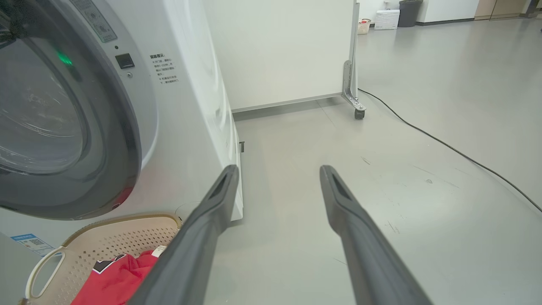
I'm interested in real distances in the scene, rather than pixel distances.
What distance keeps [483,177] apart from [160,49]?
2.789ft

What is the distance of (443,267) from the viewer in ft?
1.368

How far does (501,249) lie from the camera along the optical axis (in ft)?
1.372

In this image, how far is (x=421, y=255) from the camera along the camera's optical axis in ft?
1.457

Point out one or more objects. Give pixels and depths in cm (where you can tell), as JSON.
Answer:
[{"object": "castor", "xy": [360, 114], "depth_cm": 90.5}, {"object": "thin dark cable", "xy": [443, 142]}, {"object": "big white front-loading washing machine", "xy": [190, 106], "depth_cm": 34.5}]

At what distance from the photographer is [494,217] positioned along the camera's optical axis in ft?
1.571

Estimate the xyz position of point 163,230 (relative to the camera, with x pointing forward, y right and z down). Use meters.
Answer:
(0.481, -0.249, 0.142)

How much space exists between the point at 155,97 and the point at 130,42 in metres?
0.077

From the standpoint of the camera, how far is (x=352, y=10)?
2.653ft

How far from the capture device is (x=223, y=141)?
19.29 inches

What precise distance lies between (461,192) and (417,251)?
25.3 cm

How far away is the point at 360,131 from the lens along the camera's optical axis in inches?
33.57

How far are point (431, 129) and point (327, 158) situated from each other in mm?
440

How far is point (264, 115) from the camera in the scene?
3.566ft

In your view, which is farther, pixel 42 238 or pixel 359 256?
pixel 42 238

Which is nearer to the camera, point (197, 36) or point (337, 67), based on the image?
point (197, 36)

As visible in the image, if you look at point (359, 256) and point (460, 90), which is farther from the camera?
point (460, 90)

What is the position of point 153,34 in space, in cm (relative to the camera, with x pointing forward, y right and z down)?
(27.7, -16.0, -18.4)
